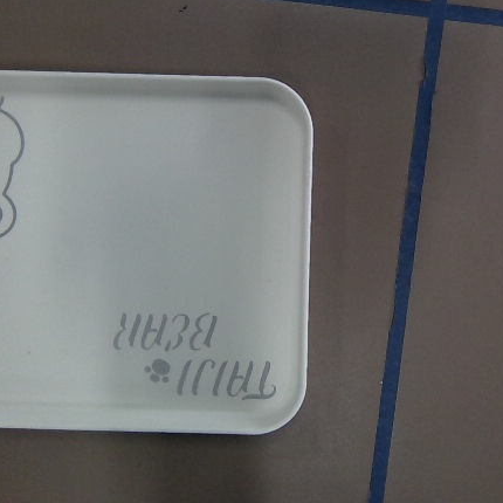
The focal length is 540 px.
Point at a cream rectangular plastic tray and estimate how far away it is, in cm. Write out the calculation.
Position in the image: (125, 213)
Edge pixels: (116, 430), (125, 75)
Apparent size = sqrt((125 - 116)^2 + (430 - 75)^2) = 355 px
Physical size: about 22.6 cm
Depth = focal length * physical size / apparent size = 540 * 22.6 / 355 = 34.4 cm
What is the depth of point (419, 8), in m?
0.34
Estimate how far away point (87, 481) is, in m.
0.35
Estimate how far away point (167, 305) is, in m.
0.35
